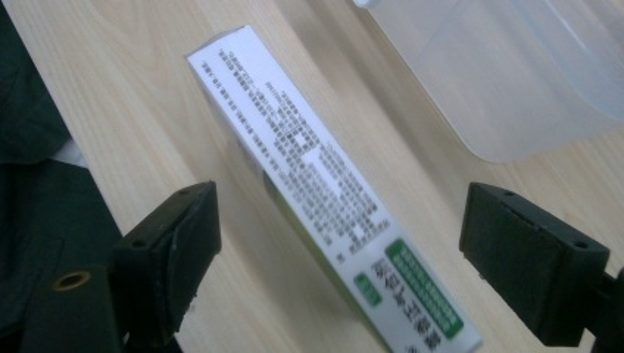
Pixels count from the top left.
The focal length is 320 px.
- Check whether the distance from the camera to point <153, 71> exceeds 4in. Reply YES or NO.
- YES
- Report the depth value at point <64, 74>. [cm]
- 20.3cm
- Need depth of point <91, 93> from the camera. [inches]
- 8.0in
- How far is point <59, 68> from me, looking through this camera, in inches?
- 8.0in
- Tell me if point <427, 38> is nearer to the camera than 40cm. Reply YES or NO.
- YES
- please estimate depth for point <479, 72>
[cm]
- 17.5cm
